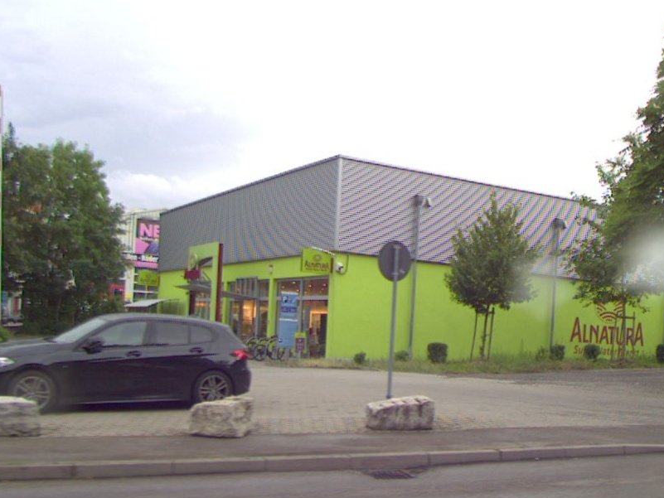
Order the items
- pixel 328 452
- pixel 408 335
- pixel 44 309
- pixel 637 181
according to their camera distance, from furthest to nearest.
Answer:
pixel 44 309 > pixel 408 335 > pixel 637 181 > pixel 328 452

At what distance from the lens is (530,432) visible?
10.7m

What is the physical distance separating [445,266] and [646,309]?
12405 mm

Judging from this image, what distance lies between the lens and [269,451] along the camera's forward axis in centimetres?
904

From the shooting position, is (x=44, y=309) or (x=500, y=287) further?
(x=44, y=309)

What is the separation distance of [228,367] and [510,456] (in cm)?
530

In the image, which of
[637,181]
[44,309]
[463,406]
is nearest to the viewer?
[463,406]

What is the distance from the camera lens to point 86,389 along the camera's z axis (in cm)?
1213

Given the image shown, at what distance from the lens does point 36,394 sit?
1173 cm

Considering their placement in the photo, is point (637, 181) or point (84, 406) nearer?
point (84, 406)

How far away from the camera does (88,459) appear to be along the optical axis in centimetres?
848

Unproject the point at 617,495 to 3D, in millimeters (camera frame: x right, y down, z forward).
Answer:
(2656, 2200, 7250)

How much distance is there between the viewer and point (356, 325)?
103ft

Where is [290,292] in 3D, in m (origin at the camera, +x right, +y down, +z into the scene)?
(-1.45, 1.53, 29.29)

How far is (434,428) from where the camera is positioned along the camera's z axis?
1132 cm

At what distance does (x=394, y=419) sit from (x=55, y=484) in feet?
17.4

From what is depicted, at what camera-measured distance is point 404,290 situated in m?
32.4

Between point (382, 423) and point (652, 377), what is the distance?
1318 cm

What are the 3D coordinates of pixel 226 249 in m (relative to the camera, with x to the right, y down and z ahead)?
(-5.08, 0.08, 40.52)

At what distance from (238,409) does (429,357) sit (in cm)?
1484

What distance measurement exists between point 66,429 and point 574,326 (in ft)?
99.6

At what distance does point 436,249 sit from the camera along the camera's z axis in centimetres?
3323

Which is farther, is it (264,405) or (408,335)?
(408,335)
